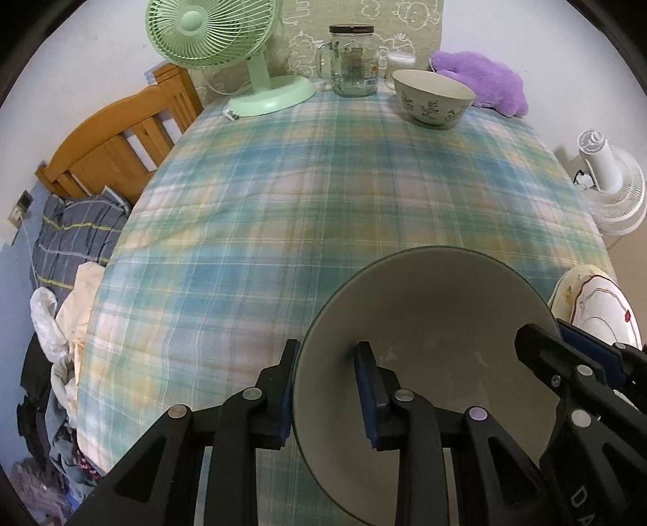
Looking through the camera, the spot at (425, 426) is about 6 cm away.
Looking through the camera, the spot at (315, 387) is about 9 cm away.
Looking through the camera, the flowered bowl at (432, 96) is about 22 cm away.
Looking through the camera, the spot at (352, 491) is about 7 cm away.
